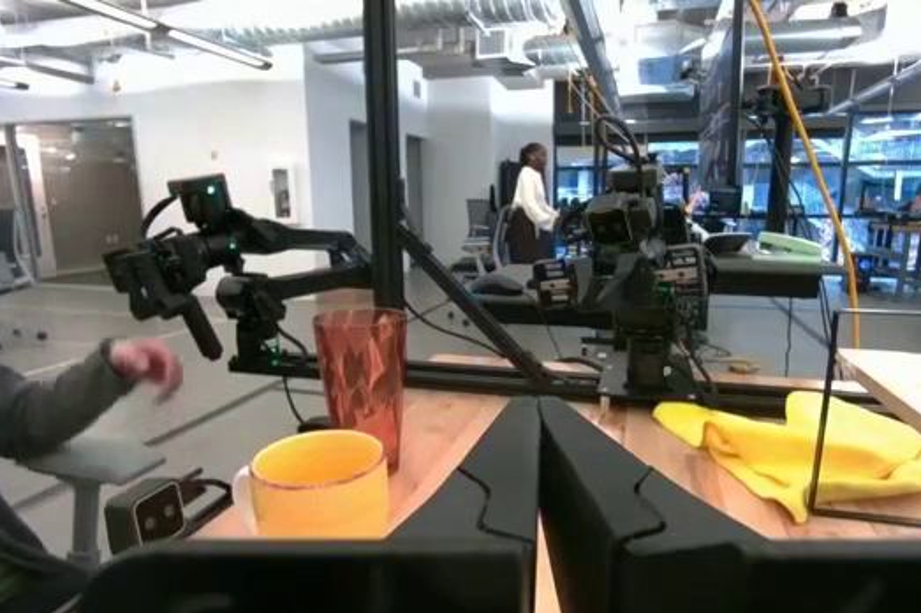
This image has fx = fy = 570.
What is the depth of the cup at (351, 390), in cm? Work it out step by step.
Physical size ≈ 7.3 cm
Edge pixels: (324, 390), (402, 390)
Size in pixels = 402 - 324 = 78 px
Depth = focal length · physical size / size in pixels = 570 · 7.3 / 78 = 53.3 cm
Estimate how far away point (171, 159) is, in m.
4.79
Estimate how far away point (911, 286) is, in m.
4.78
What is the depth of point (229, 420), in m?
2.75
